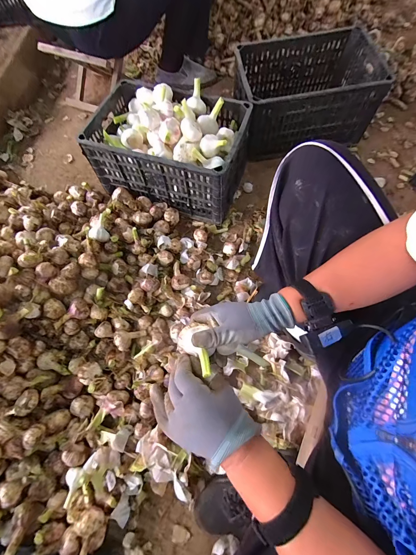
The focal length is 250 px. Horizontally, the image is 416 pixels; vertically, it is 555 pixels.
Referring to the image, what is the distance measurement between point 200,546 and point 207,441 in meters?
0.476

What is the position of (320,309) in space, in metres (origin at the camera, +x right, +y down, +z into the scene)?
(0.151, 0.043, 0.337)

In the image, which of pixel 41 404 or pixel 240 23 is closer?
pixel 41 404

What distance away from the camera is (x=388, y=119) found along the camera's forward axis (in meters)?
1.058

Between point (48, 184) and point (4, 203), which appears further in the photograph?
point (48, 184)

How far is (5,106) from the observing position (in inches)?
43.62

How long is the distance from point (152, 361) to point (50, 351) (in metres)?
0.260

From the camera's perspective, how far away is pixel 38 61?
46.23 inches

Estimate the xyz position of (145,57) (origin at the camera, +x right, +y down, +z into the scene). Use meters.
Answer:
(-0.328, -1.154, 1.318)

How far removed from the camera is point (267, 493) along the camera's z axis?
26.3 centimetres

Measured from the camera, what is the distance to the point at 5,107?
43.49 inches

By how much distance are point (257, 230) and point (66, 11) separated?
0.956m

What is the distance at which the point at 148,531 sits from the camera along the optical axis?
1.783 ft

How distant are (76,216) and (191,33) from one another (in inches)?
39.69

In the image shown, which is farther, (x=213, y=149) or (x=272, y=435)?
(x=213, y=149)

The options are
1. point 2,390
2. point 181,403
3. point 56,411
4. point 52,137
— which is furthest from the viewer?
point 52,137

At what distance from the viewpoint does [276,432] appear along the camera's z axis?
1.960 ft

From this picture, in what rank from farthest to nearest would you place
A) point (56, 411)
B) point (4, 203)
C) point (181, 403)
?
point (4, 203) > point (56, 411) > point (181, 403)

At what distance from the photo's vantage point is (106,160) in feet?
2.480

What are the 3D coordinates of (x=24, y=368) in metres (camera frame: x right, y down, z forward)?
(-0.447, 0.222, 0.611)

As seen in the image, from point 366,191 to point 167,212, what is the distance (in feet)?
1.905

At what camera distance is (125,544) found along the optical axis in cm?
53.4

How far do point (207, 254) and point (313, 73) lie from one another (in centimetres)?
95.6
